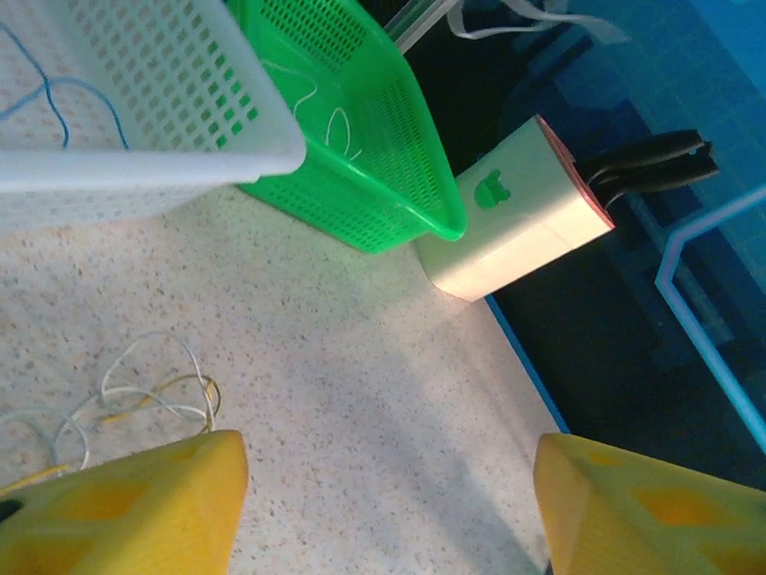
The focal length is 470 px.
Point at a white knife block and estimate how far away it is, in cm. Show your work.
Location: (546, 215)
Opposite edges: (424, 267), (574, 171)
Apparent size = √((574 − 424)² + (267 − 171)²) = 178 px
Real size ≈ 20.2 cm
Depth = focal length × real size / apparent size = 470 × 20.2 / 178 = 53.3 cm
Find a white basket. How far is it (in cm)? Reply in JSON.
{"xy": [206, 120], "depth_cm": 30.2}
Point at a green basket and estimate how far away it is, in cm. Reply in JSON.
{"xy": [376, 200], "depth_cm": 39.1}
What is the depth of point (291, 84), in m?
0.552
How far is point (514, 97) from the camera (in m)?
0.699
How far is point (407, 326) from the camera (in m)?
0.483
